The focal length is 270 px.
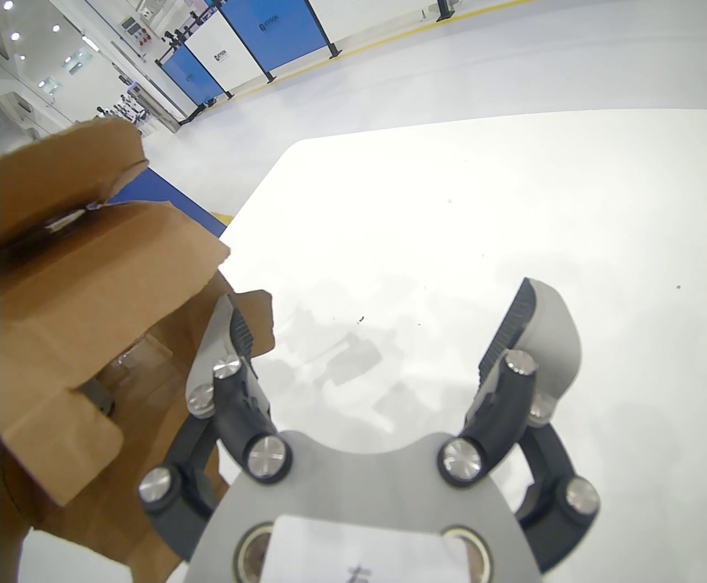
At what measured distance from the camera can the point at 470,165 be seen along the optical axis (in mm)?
401

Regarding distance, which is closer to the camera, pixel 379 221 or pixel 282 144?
pixel 379 221

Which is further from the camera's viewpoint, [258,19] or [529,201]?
[258,19]

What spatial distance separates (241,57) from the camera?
3801 mm

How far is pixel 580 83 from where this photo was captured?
1.285 m

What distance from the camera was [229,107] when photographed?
4415 mm

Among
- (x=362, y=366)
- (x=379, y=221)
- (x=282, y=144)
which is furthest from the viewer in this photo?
(x=282, y=144)

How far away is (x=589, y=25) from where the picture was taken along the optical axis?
1.477 meters

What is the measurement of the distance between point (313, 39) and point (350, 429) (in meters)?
4.369

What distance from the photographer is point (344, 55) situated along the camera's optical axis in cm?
308.8

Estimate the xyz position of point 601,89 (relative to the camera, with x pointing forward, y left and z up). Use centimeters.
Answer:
(120.9, -117.2, 91.1)

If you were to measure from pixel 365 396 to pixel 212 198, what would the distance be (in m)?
2.974

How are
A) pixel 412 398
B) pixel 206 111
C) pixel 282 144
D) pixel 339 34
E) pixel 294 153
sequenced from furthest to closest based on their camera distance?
1. pixel 206 111
2. pixel 339 34
3. pixel 282 144
4. pixel 294 153
5. pixel 412 398

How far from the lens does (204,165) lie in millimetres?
3352

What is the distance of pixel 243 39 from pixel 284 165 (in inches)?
174.89

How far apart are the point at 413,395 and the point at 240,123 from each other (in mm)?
4320

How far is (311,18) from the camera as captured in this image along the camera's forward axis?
9.874 ft

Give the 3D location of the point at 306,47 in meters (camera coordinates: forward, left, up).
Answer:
(3.346, 0.716, 2.995)

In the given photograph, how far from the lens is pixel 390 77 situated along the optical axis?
2.246 meters

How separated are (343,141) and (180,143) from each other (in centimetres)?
566.9

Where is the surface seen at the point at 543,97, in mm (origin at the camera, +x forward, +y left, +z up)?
(1354, -962, 943)

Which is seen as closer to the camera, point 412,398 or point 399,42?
point 412,398

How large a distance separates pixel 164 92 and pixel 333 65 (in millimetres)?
3797
